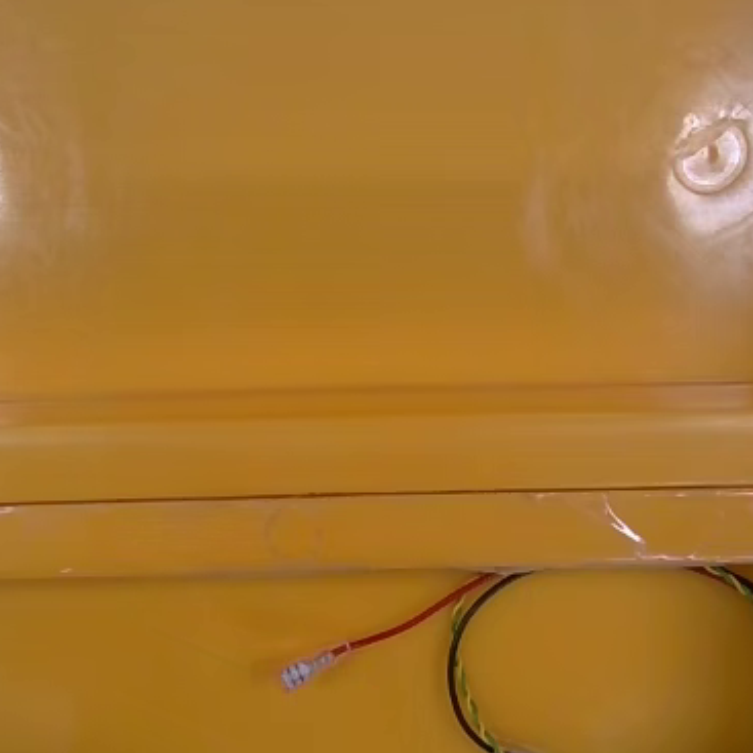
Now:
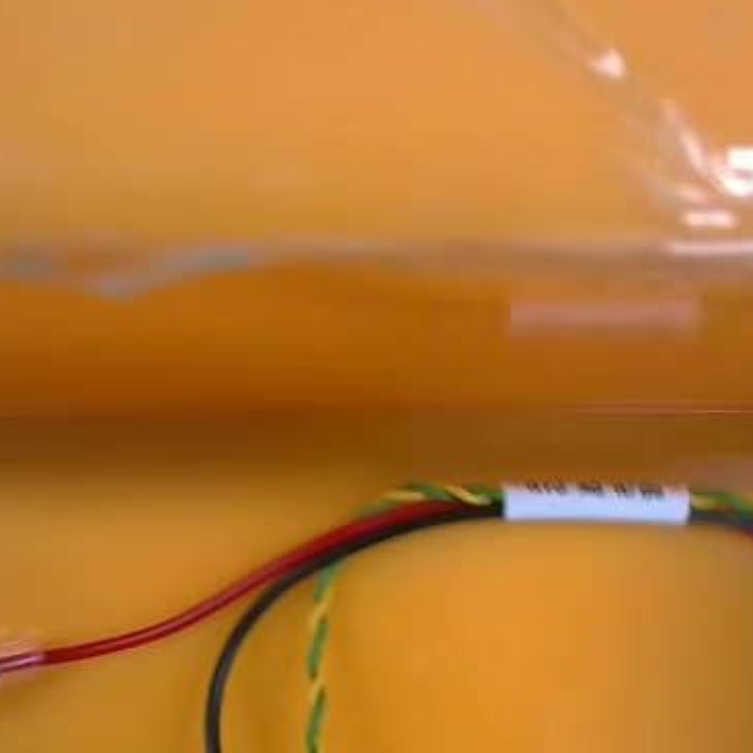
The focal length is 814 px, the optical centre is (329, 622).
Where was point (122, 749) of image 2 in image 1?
[384, 674]
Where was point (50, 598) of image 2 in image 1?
[353, 604]
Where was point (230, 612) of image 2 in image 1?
[437, 607]
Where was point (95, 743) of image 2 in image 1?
[372, 671]
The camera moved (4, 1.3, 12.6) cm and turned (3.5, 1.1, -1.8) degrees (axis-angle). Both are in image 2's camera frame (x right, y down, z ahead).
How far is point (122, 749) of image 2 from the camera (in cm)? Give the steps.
In image 1: (384, 674)
Lens distortion: small
Without the rotation = (384, 674) rotated by (-3.5, -1.1, 1.8) degrees = (366, 726)
Disparity in x = 366 − 122 = 244 px
Pixels from centre = 366 − 329 = 37 px
Depth = (focal length × move right − pixels from centre × move ahead) ÷ disparity = (814 × 4 − 37 × 12.6) ÷ 244 = (3256 − 466.2) ÷ 244 = 2789.8 ÷ 244 = 11.4 cm
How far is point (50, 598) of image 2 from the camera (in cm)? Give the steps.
In image 1: (353, 604)
Lens distortion: small
Without the rotation = (353, 604) rotated by (-3.5, -1.1, 1.8) degrees = (337, 654)
Disparity in x = 337 − 50 = 287 px
Pixels from centre = 337 − 329 = 8 px
Depth = (focal length × move right − pixels from centre × move ahead) ÷ disparity = (814 × 4 − 8 × 12.6) ÷ 287 = (3256 − 100.8) ÷ 287 = 3155.2 ÷ 287 = 11.0 cm
